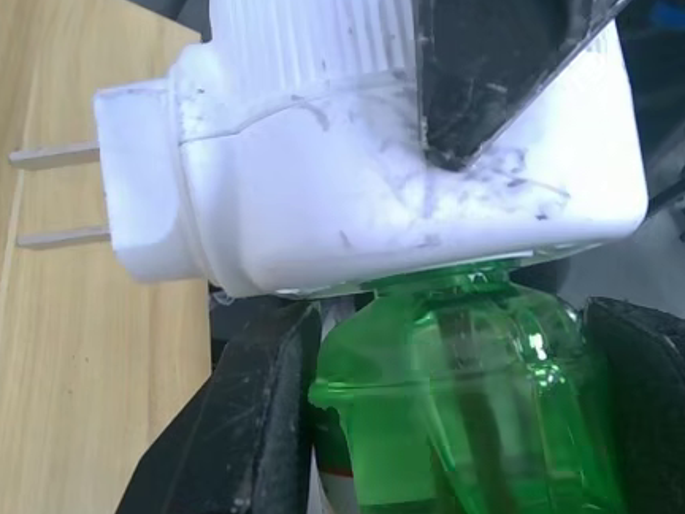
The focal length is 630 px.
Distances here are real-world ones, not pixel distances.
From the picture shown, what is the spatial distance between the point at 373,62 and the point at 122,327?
283 millimetres

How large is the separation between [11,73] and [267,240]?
36.0cm

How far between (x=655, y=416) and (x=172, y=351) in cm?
29.5

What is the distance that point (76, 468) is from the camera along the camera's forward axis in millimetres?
282

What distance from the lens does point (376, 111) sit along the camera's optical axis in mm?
71

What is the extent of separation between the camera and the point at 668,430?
0.066 metres

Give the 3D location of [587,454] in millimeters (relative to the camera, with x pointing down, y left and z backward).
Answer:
(25, -31, -77)

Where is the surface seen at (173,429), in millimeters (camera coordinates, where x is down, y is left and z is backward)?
(18, 17, -68)

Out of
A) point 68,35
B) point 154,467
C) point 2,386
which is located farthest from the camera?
point 68,35

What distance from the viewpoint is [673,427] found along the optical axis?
0.212 ft

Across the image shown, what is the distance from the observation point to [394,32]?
7.1cm

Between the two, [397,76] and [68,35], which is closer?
[397,76]

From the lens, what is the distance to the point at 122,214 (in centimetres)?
8.8

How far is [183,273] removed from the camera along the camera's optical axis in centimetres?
8.9

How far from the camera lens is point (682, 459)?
6.3 centimetres

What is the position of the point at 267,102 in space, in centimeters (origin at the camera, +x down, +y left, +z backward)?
(-1.9, 0.9, -7.8)

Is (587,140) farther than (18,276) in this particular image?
No

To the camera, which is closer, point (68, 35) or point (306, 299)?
point (306, 299)

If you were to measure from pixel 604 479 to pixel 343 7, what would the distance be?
0.066m

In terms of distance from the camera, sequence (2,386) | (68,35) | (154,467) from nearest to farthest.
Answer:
1. (154,467)
2. (2,386)
3. (68,35)

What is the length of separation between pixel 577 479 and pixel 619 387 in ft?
0.041

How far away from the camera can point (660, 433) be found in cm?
6.7

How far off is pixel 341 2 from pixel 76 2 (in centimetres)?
42.6
